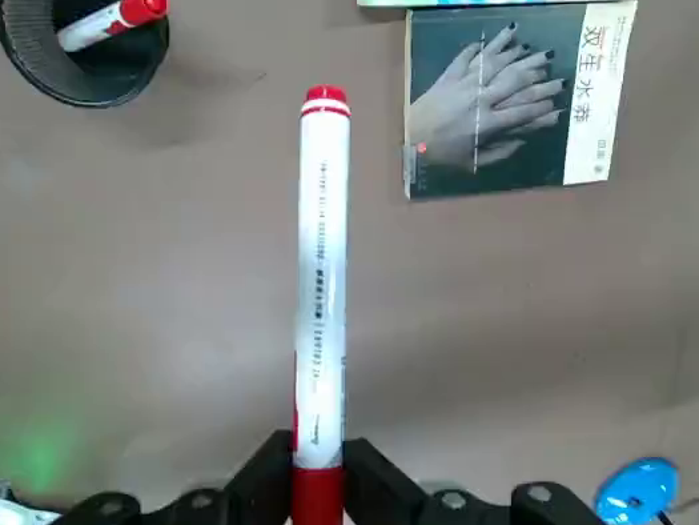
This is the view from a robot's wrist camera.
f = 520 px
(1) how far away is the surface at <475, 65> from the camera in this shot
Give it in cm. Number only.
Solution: 45.0
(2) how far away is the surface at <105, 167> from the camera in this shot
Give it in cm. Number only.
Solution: 43.6
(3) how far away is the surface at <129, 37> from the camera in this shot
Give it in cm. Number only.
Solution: 38.8
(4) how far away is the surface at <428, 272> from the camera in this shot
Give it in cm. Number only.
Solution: 54.9
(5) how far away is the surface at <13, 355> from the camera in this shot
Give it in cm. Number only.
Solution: 49.2
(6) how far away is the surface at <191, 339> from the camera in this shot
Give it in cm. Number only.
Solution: 52.4
